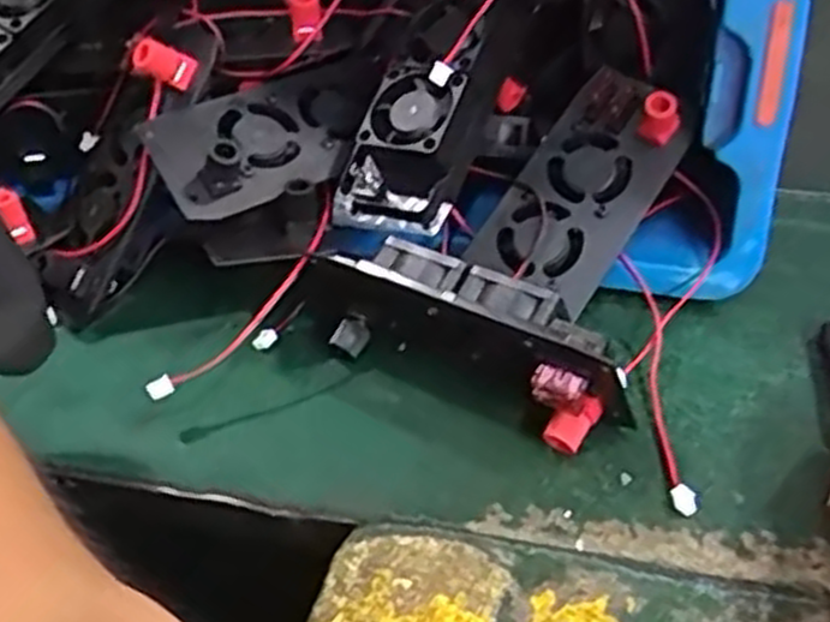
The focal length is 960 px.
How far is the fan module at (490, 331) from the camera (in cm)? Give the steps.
Opposite edges: (372, 257), (632, 421)
Physical size ~ 11.9 cm
Size in pixels = sqrt((632 - 372)**2 + (421 - 257)**2) = 307 px
Distance from the camera = focal length * physical size / size in pixels = 960 * 11.9 / 307 = 37.2 cm
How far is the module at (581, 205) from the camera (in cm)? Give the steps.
Opposite edges: (650, 85), (524, 279)
Physical size ~ 10.3 cm
Size in pixels = sqrt((650 - 524)**2 + (279 - 85)**2) = 231 px
Distance from the camera = focal length * physical size / size in pixels = 960 * 10.3 / 231 = 42.8 cm
